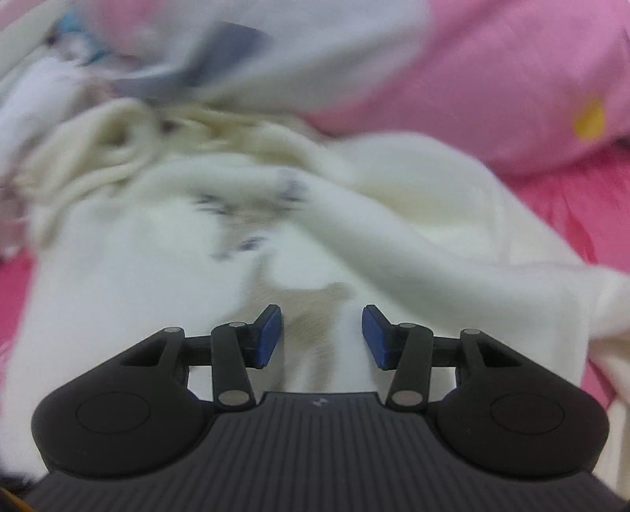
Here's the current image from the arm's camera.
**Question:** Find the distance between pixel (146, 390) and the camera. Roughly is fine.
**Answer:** 5 centimeters

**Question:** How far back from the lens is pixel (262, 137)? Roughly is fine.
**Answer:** 18 centimeters

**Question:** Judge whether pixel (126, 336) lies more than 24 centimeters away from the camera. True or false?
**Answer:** false

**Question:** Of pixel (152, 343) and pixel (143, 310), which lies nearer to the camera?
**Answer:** pixel (152, 343)

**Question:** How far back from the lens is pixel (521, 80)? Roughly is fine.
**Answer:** 13 centimeters

